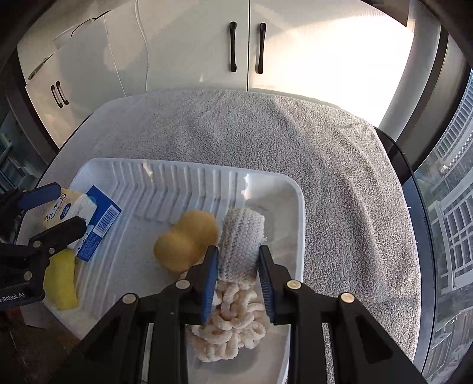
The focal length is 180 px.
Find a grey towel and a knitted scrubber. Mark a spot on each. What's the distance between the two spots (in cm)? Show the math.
Grey towel: at (360, 243), depth ≈ 15.3 cm
Knitted scrubber: at (242, 237), depth ≈ 11.4 cm
Gap across the image ≈ 12.5 cm
Depth gap = 15.3 − 11.4 = 3.9 cm
Total distance = √(gap across the image² + depth gap²) = √(12.5² + 3.9²) = 13.1 cm
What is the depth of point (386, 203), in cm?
18.0
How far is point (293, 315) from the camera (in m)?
0.062
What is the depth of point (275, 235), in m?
0.156
